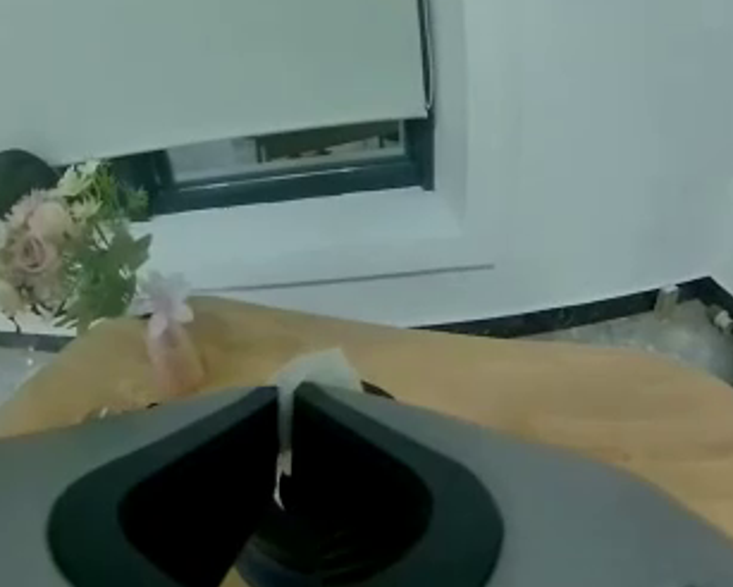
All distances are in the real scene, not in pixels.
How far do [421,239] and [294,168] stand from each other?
0.519 m

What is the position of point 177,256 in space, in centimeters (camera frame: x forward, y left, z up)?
(90.0, 51.5, 8.7)

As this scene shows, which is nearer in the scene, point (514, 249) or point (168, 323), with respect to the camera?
point (168, 323)

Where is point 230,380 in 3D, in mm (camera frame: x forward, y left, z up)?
(467, 177, -123)

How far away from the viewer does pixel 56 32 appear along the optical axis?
0.543 metres

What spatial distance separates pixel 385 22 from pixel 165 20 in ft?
1.744

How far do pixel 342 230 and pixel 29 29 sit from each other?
1.048 meters

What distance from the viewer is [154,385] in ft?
1.418

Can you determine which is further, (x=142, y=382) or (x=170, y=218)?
(x=170, y=218)

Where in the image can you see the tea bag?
[316, 373]

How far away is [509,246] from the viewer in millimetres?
869

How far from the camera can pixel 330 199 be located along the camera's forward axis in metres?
1.035

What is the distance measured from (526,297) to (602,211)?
0.291 metres

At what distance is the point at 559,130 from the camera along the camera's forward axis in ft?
2.268

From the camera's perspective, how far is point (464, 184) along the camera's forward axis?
0.765 meters

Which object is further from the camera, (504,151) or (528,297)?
(528,297)

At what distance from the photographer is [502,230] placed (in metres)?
0.836

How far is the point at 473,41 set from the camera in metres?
0.565

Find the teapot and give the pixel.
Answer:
(328, 564)
